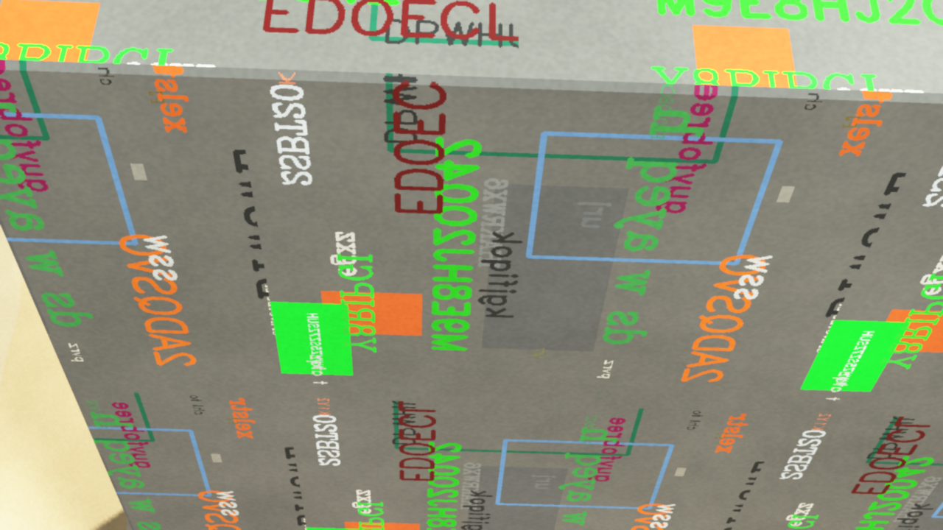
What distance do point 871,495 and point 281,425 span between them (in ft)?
0.34

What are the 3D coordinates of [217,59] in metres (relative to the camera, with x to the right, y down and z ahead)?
(-0.028, -0.022, 0.149)

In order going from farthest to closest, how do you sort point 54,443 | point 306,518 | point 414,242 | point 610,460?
point 54,443, point 306,518, point 610,460, point 414,242

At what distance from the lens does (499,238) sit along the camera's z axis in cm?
17.3

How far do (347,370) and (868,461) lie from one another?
8.9 cm

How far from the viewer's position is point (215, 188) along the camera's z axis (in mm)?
165

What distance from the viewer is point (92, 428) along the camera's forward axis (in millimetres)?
219

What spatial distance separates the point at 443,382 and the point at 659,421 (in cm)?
3.6

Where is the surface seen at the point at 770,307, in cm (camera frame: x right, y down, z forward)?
(4.1, 0.6, 18.6)

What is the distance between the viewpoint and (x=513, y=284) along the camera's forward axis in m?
0.18

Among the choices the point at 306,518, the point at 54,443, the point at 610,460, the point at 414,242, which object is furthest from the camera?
the point at 54,443

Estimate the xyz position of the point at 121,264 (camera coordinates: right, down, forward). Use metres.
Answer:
(-0.046, 0.000, 0.179)

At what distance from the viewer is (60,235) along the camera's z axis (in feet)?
0.57

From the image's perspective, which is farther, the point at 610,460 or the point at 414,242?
the point at 610,460

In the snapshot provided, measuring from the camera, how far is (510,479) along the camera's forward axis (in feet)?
0.76

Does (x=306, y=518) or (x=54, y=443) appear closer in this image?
(x=306, y=518)

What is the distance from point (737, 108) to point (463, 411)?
0.260 ft

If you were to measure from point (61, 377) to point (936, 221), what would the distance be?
0.27m

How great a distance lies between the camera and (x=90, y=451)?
0.36 meters

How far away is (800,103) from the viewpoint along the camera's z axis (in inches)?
5.92

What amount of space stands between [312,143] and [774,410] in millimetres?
91

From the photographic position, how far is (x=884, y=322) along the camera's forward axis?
188 millimetres
